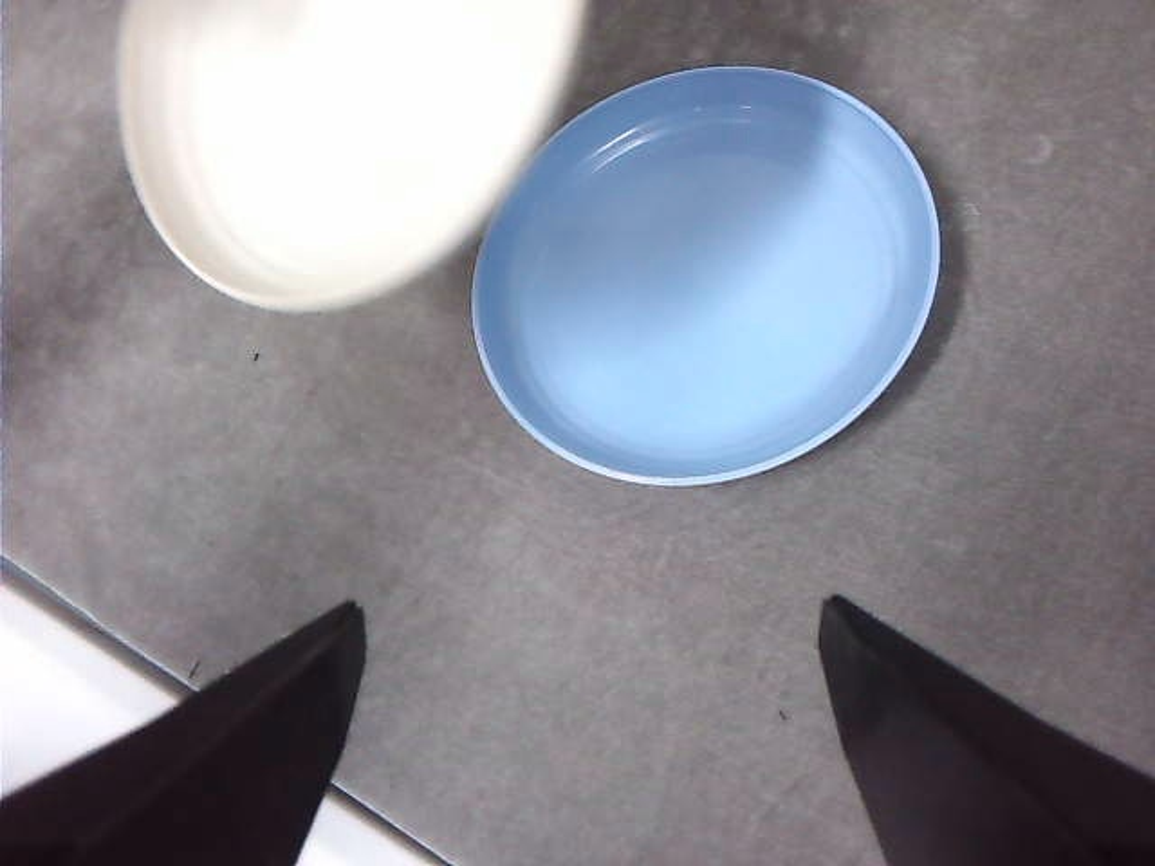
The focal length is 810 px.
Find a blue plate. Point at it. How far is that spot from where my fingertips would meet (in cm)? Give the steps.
Where the fingertips would meet: pixel (598, 625), depth ≈ 12.3 cm
Blue plate: pixel (708, 271), depth ≈ 36.9 cm
Ahead = object depth − fingertip depth = 36.9 − 12.3 = 24.6 cm
Right of the fingertips ≈ 5.2 cm
Down from the fingertips ≈ -10.2 cm
Total distance = √(ahead² + right² + down²) = √(24.6² + 5.2² + (-10.2)²) = 27.1 cm
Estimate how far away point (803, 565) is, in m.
0.320
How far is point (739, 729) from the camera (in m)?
0.306
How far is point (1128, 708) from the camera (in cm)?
27.5
